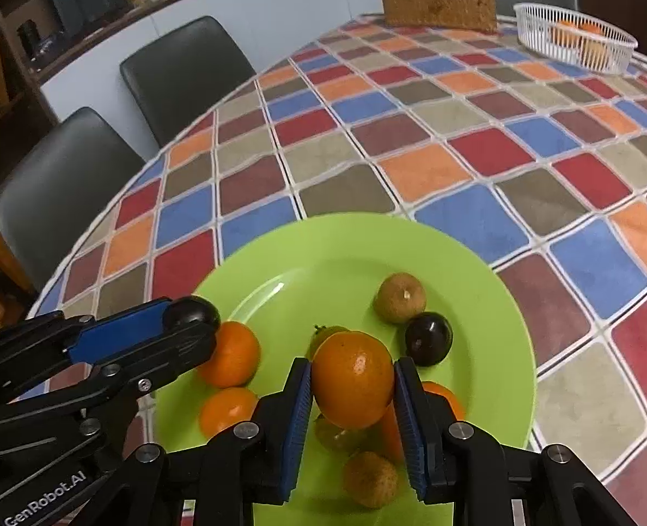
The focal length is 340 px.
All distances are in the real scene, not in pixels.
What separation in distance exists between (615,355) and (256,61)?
4.430ft

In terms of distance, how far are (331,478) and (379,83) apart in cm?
45.1

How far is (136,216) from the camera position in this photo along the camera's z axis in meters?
0.354

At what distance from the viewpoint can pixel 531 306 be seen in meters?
0.179

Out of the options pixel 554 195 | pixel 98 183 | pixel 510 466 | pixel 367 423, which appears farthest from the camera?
pixel 98 183

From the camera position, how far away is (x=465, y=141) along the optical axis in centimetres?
29.2

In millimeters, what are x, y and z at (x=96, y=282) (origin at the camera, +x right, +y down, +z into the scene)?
(-247, 18, 303)

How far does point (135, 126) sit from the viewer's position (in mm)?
813

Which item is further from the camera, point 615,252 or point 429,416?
point 615,252

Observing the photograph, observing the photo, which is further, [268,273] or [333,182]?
[333,182]

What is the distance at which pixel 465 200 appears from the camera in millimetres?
245

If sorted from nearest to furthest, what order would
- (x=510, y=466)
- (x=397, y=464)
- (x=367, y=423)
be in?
(x=510, y=466), (x=367, y=423), (x=397, y=464)

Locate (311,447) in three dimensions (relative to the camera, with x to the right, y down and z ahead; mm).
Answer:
(-8, 97, 159)

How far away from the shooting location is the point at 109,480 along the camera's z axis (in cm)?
5.6

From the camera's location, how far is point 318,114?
38.7cm

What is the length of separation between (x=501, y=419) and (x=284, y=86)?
0.519 m

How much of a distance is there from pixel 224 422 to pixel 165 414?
0.052 meters

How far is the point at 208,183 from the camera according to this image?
0.347 meters

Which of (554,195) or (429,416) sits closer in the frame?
(429,416)

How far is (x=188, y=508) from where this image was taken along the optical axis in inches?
5.95

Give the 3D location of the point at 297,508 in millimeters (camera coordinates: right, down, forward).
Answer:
(-16, 122, 136)

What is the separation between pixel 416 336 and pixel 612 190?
243mm

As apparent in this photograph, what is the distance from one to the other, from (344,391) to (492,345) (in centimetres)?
9.7
